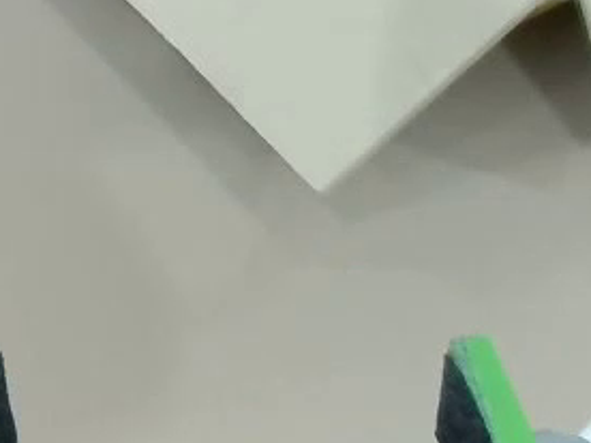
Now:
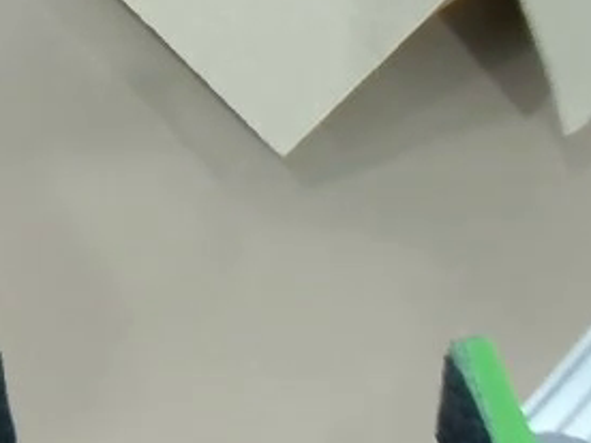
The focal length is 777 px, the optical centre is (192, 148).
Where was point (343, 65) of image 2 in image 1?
[391, 96]
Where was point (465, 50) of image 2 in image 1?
[523, 74]
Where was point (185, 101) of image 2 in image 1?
[215, 126]
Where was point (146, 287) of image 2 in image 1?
[170, 327]
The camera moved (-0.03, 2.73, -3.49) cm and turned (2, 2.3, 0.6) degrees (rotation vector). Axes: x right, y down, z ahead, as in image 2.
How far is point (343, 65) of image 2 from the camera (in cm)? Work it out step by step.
Match in image 1: (391, 96)
Lens distortion: small
Corrected for the turn = (391, 96) rotated by (-2, -2.3, -0.6) degrees = (357, 122)
Disparity in y = 122 - 65 = 57 px
Pixels from centre = 122 - 148 = -26 px
Depth = (focal length * move down - pixels from centre * move ahead) / disparity = (777 * 2.73 - (-26) * (-3.49)) / 57 = (2121.21 - 90.74) / 57 = 2030.47 / 57 = 35.6 cm
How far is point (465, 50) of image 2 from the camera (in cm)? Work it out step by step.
Match in image 1: (523, 74)
Lens distortion: too large to triangulate
Depth ≈ 41.6 cm
